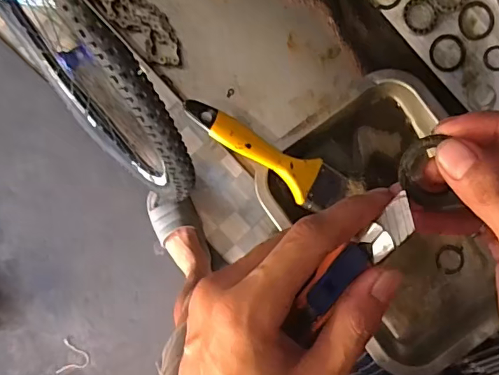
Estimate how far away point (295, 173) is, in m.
0.41
